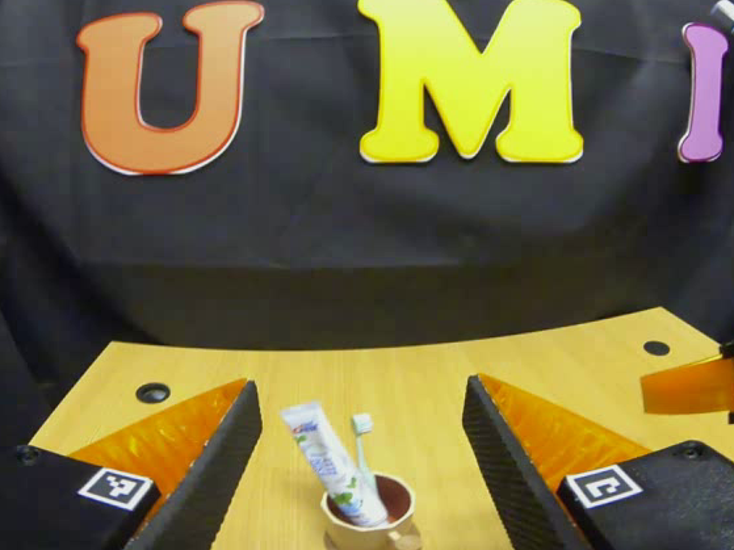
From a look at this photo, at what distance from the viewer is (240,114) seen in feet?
1.760

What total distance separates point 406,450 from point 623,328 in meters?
0.531

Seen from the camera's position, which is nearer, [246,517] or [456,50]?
[246,517]

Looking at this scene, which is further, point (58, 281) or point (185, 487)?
point (58, 281)

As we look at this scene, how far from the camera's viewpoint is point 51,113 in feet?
1.561

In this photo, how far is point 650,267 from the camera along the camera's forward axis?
0.691m

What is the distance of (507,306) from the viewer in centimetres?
69.2

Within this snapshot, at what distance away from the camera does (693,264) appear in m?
0.702

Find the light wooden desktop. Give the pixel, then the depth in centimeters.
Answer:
[440,376], 63.7 centimeters

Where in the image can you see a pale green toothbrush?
(364, 448)

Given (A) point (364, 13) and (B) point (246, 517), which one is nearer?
(B) point (246, 517)

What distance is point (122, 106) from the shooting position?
50.7 centimetres

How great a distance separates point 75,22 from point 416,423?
0.873m

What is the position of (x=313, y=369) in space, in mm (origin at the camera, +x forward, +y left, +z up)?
(647, 84, -172)

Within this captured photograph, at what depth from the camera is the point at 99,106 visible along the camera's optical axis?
500 mm

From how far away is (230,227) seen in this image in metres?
0.591

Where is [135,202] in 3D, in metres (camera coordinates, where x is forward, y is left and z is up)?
(0.560, 0.352, 0.112)

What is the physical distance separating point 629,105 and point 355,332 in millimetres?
636

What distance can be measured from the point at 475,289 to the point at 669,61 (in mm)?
595
